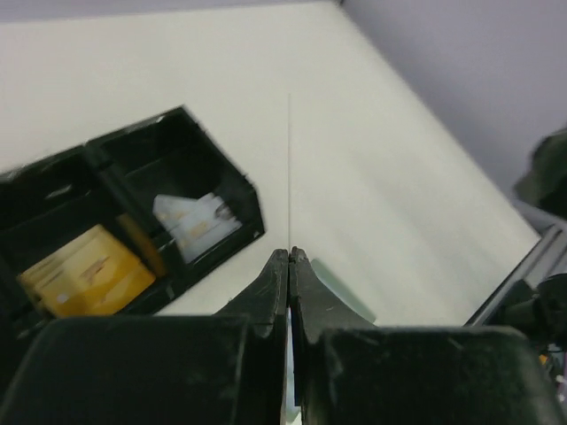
Checking: how far is point (244, 276) from my camera right now? I need it in cm. Return JSON. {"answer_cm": 42.3}
How much distance separates the camera from point (165, 198)? I need it in cm. Return JSON. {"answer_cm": 42.2}
Of the two, point (122, 322) and point (84, 40), which one is farther back? Return JSON. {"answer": "point (84, 40)"}
